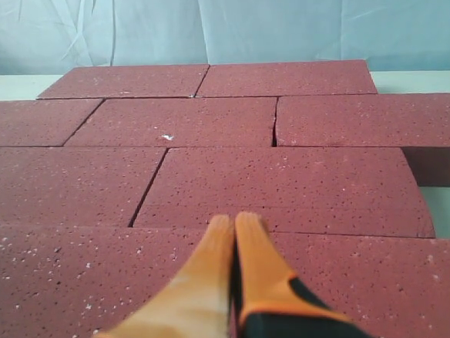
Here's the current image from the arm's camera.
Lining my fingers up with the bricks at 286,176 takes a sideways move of five centimetres right.
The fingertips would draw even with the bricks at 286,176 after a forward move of twenty-two centimetres.
